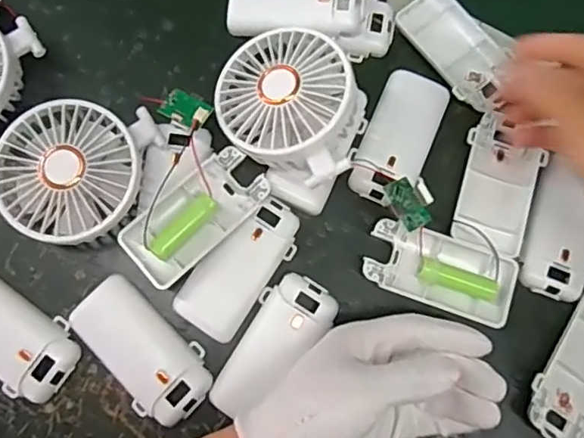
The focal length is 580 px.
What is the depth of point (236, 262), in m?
0.362
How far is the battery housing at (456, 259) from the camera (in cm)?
37.2
